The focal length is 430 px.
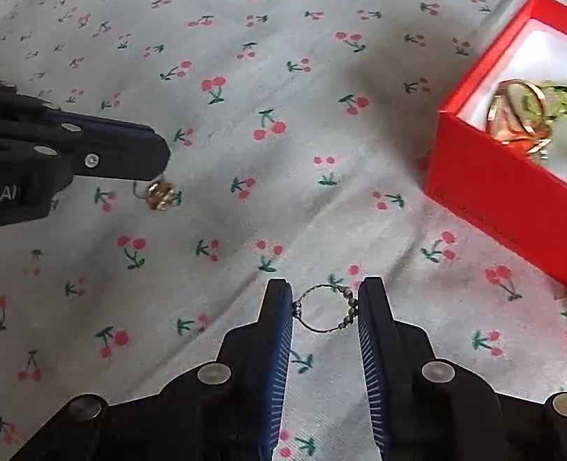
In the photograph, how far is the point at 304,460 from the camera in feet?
0.438

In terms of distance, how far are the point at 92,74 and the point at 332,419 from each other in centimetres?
22.1

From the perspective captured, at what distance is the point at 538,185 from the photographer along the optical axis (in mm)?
117

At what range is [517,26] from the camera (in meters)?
0.142

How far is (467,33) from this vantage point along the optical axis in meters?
0.201

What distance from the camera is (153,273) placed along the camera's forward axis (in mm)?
168

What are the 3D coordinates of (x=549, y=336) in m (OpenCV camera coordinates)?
(0.098, 0.043, 0.136)

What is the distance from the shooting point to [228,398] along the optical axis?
7.8 centimetres

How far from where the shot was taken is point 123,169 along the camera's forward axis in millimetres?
148

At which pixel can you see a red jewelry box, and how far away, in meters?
(527, 194), 0.125 meters

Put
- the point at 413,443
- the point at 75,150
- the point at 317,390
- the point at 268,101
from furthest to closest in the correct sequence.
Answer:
1. the point at 268,101
2. the point at 317,390
3. the point at 75,150
4. the point at 413,443

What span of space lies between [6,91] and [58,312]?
0.092m

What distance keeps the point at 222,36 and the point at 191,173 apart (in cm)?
9.0

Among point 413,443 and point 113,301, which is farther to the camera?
point 113,301

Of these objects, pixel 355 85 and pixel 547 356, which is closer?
pixel 547 356

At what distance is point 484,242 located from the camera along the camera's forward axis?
16.0cm

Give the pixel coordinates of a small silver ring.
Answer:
[325, 310]

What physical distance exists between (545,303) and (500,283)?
0.82 inches

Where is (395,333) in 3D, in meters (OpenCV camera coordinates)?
(0.025, 0.024, 0.094)

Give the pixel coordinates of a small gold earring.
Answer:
[161,196]
